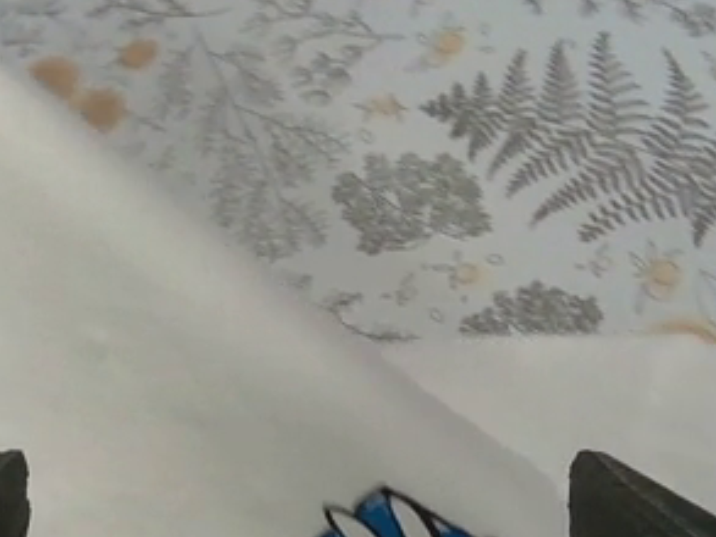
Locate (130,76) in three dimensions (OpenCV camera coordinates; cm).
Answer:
(-12.1, -10.1, 51.2)

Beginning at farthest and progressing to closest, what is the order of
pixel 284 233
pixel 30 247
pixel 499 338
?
pixel 284 233 → pixel 499 338 → pixel 30 247

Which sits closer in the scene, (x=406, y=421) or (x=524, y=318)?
(x=406, y=421)

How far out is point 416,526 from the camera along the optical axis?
0.909ft

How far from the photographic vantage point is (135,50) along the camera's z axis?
0.519 m

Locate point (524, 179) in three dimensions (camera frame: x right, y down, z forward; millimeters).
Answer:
(72, -38, 431)

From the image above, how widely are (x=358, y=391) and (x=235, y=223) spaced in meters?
0.210

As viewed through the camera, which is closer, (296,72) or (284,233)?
(284,233)

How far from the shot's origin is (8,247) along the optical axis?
25.3cm

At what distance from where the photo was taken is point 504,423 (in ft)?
1.264

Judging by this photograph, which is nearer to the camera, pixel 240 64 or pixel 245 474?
pixel 245 474

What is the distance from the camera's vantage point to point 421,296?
41.8cm

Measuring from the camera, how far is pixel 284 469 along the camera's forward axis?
276mm

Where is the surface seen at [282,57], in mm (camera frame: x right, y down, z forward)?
(-39, -106, 493)

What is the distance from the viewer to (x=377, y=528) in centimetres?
27.9

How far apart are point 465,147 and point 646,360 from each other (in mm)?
127

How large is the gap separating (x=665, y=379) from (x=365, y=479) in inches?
6.26

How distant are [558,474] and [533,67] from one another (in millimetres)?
191

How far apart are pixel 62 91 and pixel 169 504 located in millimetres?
304

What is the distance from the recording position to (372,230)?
1.435 ft

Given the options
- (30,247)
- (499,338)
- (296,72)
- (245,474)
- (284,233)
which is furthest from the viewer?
(296,72)

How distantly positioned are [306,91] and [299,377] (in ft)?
0.813

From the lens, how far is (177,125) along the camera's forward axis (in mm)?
491
